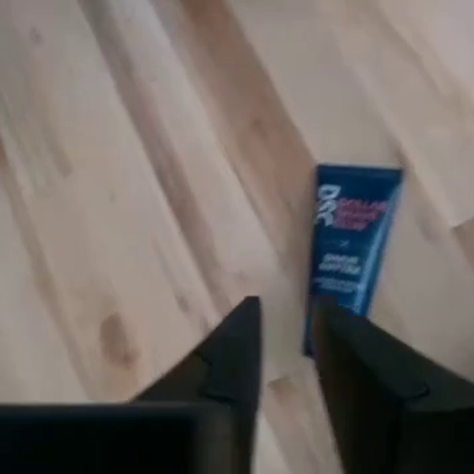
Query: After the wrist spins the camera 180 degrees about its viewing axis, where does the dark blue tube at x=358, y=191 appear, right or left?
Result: Left.
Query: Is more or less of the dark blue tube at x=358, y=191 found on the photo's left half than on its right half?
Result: Less.
